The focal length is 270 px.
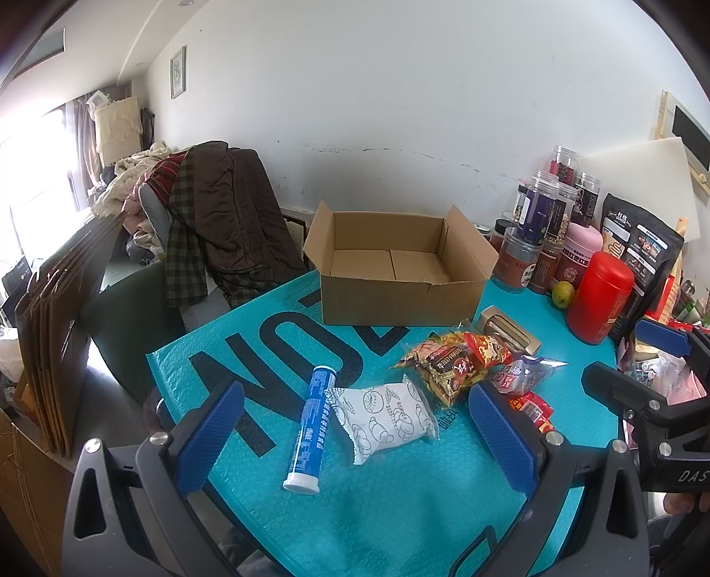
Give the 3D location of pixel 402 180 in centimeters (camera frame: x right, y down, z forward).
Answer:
(14.3, -34.9, 73.5)

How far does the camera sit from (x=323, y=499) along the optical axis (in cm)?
20.7

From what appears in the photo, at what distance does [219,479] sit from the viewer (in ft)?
0.68

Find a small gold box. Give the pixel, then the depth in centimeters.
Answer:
(508, 329), 33.9 centimeters

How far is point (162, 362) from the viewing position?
301 mm

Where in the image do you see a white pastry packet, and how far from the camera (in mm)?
(384, 415), 246 mm

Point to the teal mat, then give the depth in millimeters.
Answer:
(400, 511), 197 millimeters

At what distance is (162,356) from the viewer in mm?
311

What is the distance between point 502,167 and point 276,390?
67.4 centimetres

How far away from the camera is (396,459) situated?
243 mm

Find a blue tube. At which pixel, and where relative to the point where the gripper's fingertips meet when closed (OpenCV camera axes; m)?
(311, 426), offset (-0.041, 0.089, 0.113)

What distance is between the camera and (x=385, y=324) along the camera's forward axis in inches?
15.66

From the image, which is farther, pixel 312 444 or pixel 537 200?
pixel 537 200

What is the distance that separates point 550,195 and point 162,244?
958 mm

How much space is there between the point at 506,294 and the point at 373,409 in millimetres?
379

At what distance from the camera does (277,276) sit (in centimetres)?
93.6

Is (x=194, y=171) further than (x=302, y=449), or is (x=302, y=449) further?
(x=194, y=171)

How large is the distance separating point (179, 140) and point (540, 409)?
2.36 meters

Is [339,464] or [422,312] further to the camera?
[422,312]

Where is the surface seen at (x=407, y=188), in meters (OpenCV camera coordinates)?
(0.156, -0.325, 0.739)

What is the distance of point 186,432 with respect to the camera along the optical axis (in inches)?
2.66
